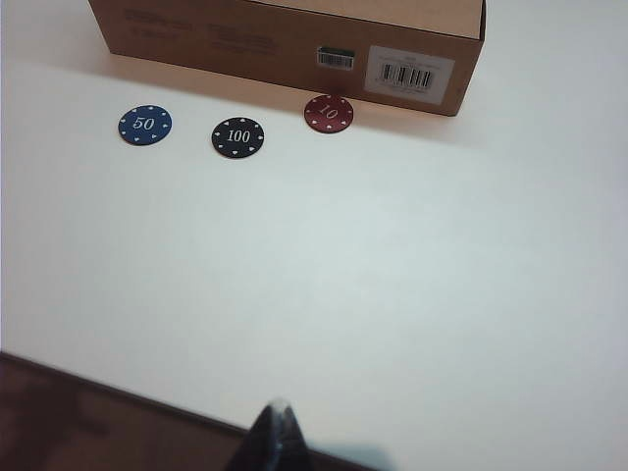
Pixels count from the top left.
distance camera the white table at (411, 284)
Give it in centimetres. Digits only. 27.6
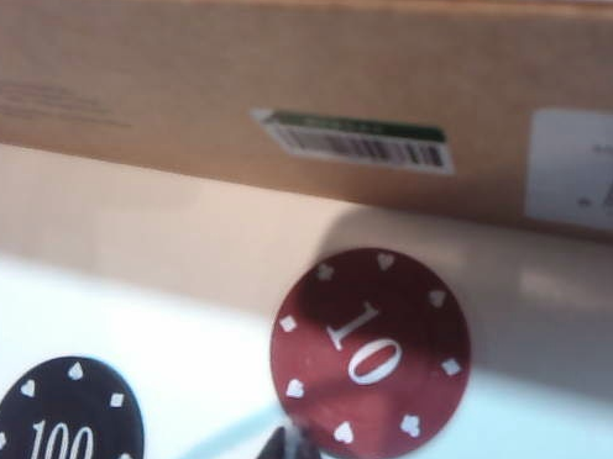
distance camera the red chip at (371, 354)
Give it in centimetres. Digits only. 10.5
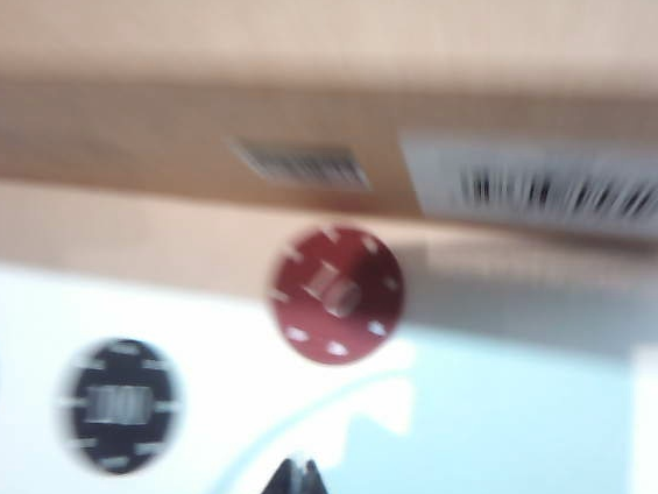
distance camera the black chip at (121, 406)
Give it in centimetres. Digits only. 15.6
